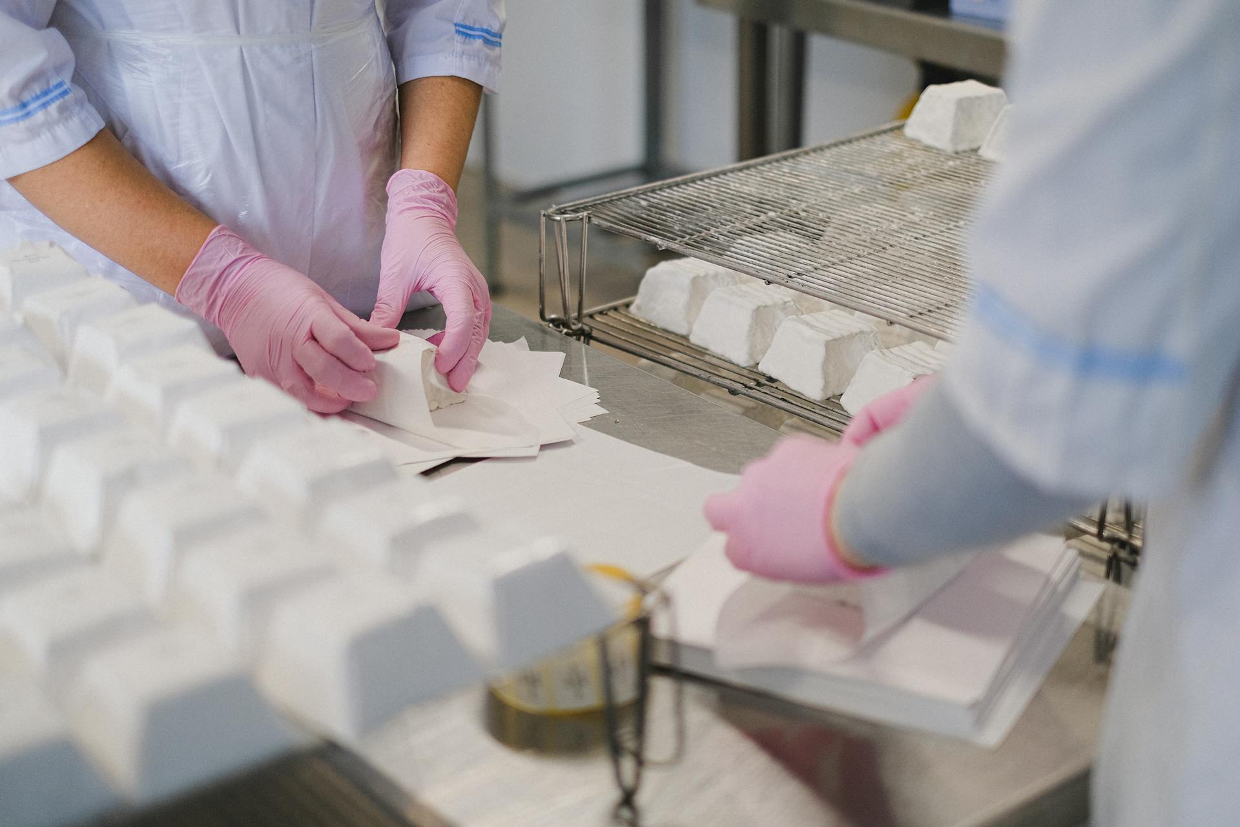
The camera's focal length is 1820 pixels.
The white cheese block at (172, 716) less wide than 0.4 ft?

yes

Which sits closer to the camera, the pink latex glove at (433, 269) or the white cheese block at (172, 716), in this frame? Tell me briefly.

The white cheese block, I think.

